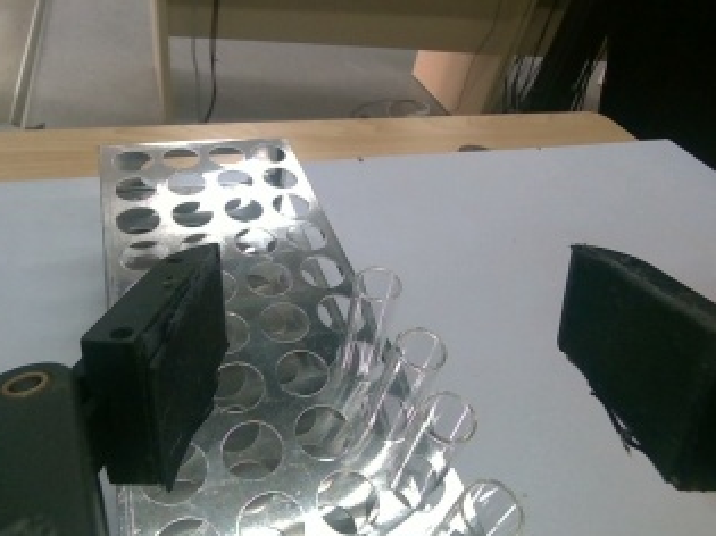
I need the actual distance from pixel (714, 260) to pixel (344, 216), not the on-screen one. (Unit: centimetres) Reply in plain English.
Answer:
In the real scene, pixel (714, 260) and pixel (344, 216) are separated by 31.3 centimeters, point to point.
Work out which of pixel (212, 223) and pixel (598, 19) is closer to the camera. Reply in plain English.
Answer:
Of pixel (212, 223) and pixel (598, 19), the shallower in depth is pixel (212, 223).
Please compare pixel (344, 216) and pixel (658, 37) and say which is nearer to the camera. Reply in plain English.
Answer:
Pixel (344, 216) and pixel (658, 37) differ in depth, and the closer of them is pixel (344, 216).
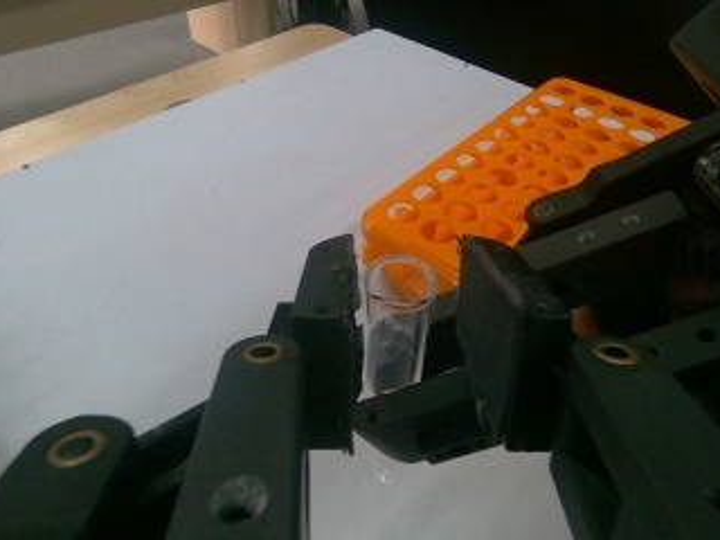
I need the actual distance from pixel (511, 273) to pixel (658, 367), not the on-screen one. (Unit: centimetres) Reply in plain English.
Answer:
In the real scene, pixel (511, 273) and pixel (658, 367) are separated by 2.8 centimeters, point to point.
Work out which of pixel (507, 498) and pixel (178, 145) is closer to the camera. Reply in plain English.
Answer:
Of pixel (507, 498) and pixel (178, 145), the shallower in depth is pixel (507, 498).
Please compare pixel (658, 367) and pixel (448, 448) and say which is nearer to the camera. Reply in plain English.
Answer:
Pixel (658, 367) and pixel (448, 448) differ in depth, and the closer of them is pixel (658, 367).
